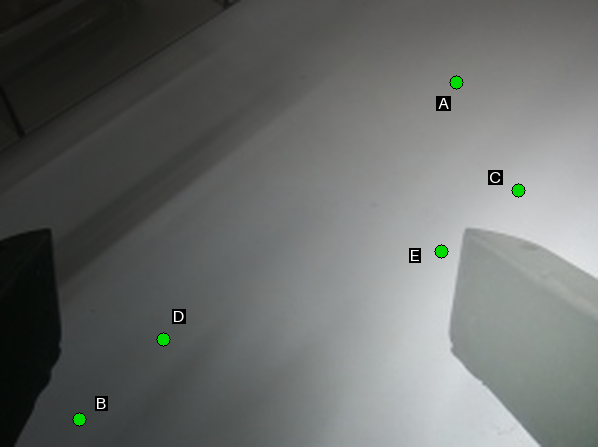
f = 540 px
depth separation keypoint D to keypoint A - 6.5cm
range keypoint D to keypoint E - 8.4cm
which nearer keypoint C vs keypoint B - Keypoint B
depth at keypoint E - 16.4cm
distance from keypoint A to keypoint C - 4.9cm
